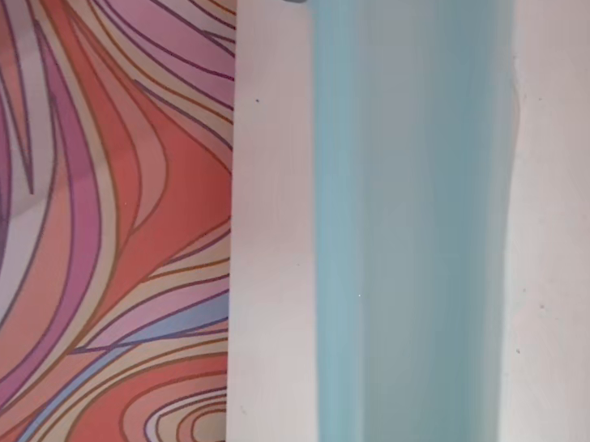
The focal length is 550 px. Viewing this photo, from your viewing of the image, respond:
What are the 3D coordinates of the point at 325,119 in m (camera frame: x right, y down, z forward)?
(0.004, -0.011, 0.066)

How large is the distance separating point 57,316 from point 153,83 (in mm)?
238

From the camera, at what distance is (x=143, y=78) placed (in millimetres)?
613

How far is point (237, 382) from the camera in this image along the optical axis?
570mm

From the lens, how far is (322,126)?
0.066 m

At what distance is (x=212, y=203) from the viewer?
0.640 meters

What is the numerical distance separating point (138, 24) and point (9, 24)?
109mm

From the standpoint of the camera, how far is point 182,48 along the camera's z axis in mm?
626

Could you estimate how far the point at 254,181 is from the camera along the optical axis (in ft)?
1.765

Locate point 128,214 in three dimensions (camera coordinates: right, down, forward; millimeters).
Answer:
(-162, -4, 612)

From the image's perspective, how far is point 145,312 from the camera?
62.0 centimetres

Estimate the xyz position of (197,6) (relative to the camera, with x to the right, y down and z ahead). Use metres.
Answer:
(-0.096, -0.213, 0.630)

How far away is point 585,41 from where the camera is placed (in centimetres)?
21.1

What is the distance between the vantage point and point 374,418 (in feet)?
0.214

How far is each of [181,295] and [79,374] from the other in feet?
0.388

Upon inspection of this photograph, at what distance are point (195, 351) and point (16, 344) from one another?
0.164 m
